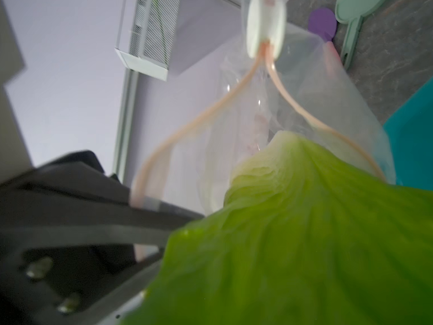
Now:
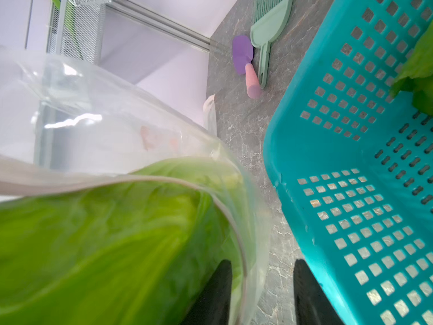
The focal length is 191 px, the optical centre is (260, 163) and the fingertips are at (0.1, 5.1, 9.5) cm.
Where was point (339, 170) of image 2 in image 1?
out of view
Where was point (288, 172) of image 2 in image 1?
[408, 177]
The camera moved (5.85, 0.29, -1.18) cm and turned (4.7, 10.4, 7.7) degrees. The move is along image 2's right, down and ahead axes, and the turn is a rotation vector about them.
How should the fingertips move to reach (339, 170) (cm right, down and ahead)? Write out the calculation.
Match in image 1: out of view, so can't triangulate
Estimated depth ~ 18.6 cm
Right of the camera = (x - centre x) * depth / focal length = (339 - 260) * 18.6 / 191 = 7.7 cm
Down from the camera = (y - centre y) * depth / focal length = (170 - 163) * 18.6 / 191 = 0.7 cm
From the fingertips = (right, down, depth) - fingertips = (7.7, 0.7, 18.6) - (0.1, 5.1, 9.5) = (7.6, -4.4, 9.1) cm
Between the fingers? no
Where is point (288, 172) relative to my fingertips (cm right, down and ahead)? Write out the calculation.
Match in image 1: (408, 177)
Lens distortion: small
With the camera's turn undone = (408, 177) rotated by (-4.7, -10.4, -7.7) degrees = (361, 175)
Shift in x = 361 - 288 = 73 px
Pixels from centre = 361 - 260 = 101 px
Depth = (focal length * move right - pixels from centre * move ahead) / shift = (191 * 5.85 - 101 * (-1.18)) / 73 = (1117.35 - (-119.18)) / 73 = 1236.53 / 73 = 16.9 cm
Right of the camera = (x - centre x) * depth / focal length = (288 - 260) * 16.9 / 191 = 2.5 cm
Down from the camera = (y - centre y) * depth / focal length = (172 - 163) * 16.9 / 191 = 0.8 cm
From the fingertips = (right, down, depth) - fingertips = (2.5, 0.8, 16.9) - (0.1, 5.1, 9.5) = (2.4, -4.3, 7.4) cm
Between the fingers? no
